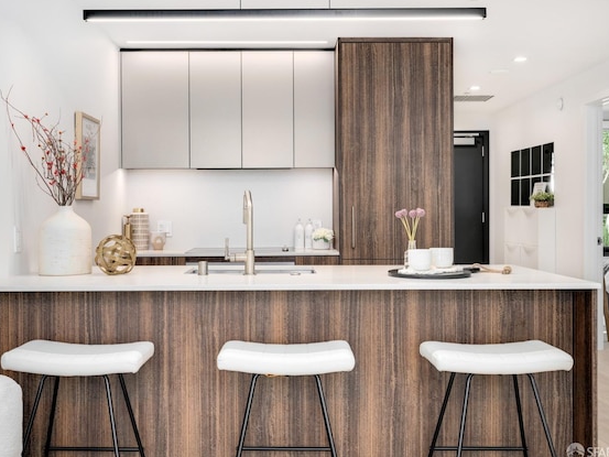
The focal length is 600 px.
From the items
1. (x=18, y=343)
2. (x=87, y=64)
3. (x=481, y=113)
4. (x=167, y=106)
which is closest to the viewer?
(x=18, y=343)

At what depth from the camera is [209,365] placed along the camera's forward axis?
2.59m

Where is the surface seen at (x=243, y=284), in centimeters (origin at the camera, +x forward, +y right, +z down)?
(243, -25, 23)

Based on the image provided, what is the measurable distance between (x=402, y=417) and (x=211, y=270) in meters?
1.37

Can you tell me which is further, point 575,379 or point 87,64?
point 87,64

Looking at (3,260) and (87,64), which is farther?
(87,64)

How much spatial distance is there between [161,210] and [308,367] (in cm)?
306

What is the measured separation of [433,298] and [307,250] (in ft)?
6.76

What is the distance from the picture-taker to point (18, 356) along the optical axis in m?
2.19

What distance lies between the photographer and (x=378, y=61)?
4.30 metres

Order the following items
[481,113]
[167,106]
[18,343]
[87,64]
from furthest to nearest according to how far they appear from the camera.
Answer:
[481,113] > [167,106] > [87,64] > [18,343]

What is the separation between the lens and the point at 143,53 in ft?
15.0

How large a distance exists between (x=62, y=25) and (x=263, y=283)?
2055mm

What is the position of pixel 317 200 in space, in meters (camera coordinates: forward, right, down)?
(4.92, 0.11, -0.23)

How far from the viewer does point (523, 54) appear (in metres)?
4.70

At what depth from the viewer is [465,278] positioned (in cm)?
265

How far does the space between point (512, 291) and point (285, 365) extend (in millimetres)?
1114

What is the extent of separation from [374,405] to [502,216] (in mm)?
5038

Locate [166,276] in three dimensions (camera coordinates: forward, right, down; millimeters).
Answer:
(2742, -636, 224)

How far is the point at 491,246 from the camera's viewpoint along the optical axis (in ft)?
24.0

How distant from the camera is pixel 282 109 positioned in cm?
462

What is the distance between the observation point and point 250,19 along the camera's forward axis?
9.59 feet

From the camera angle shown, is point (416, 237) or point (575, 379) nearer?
point (575, 379)
